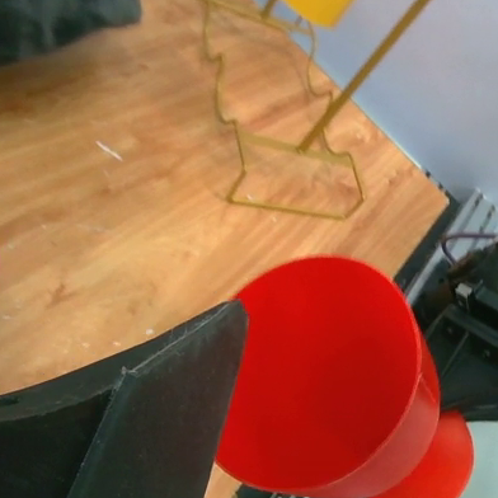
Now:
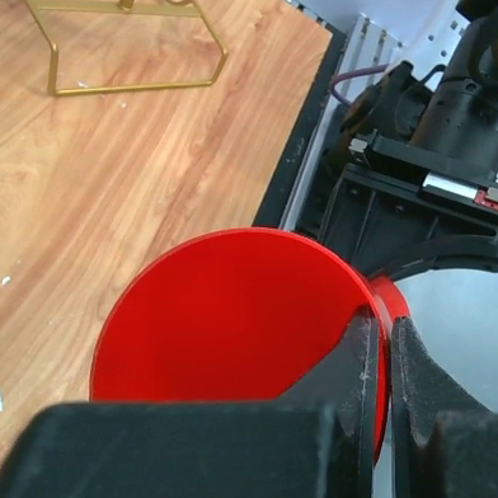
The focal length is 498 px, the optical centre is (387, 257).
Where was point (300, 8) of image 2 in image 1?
[427, 175]
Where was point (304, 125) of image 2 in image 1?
[409, 269]
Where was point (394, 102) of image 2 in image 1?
[497, 268]
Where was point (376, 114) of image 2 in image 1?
[478, 274]
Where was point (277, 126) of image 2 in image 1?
[387, 264]
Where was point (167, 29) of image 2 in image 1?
[322, 171]
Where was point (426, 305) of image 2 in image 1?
[483, 463]
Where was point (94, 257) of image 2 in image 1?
hidden
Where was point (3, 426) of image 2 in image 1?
hidden
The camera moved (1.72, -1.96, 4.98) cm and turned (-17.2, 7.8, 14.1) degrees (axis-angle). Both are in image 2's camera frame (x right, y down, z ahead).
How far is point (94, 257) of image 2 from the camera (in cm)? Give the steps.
Same point in image 1: hidden, so can't triangulate
Estimated depth ≈ 37.4 cm
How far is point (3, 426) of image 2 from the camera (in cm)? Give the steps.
Same point in image 1: hidden, so can't triangulate
Estimated depth ≈ 30.0 cm
